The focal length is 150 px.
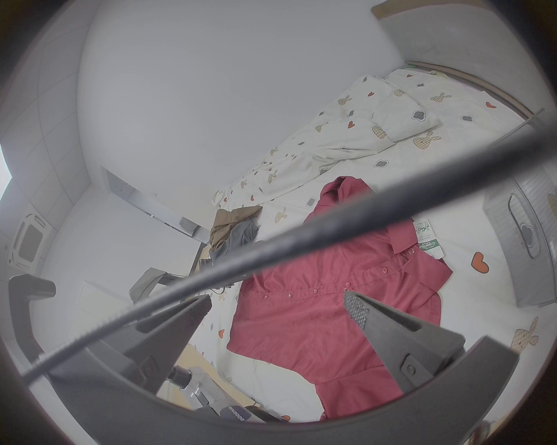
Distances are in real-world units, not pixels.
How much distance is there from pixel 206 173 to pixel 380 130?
58.31 inches

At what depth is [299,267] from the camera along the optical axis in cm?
44.7

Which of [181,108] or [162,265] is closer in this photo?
[181,108]

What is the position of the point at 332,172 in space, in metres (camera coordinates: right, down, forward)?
(0.216, -0.202, 0.560)

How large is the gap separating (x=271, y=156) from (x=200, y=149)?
684mm

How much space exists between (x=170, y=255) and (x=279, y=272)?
3369 millimetres

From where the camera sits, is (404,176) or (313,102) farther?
(313,102)

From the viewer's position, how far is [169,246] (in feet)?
9.454

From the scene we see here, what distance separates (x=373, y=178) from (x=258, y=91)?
0.907 metres

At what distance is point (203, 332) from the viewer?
2.252 ft

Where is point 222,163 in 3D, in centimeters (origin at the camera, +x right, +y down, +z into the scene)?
(-51.0, -54.6, 128.5)

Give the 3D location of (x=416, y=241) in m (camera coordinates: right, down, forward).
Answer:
(0.258, 0.035, 0.217)

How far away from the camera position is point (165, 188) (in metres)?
1.662

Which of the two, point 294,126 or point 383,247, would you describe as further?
point 294,126

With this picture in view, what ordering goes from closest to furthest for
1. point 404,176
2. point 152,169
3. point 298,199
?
1. point 404,176
2. point 298,199
3. point 152,169

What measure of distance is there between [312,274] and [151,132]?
1.801 metres

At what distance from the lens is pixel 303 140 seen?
0.800 metres

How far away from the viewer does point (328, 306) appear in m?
0.300

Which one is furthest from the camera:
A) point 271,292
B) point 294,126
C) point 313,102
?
point 294,126

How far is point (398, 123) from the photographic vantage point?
1.077ft

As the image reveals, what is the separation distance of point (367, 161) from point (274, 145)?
0.814 m

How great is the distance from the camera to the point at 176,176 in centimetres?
148.0

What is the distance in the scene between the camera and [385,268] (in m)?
0.248
